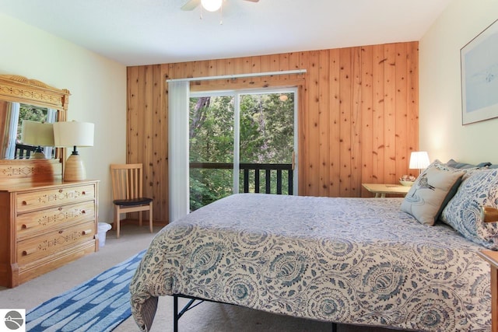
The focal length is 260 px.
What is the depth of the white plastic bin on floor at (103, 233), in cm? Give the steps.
Endpoints: (103, 222), (102, 247)
Physical size ~ 30.7 cm
Size in pixels = sqrt((103 - 102)**2 + (247 - 222)**2) = 25 px
Depth = focal length * physical size / size in pixels = 260 * 30.7 / 25 = 319.3 cm
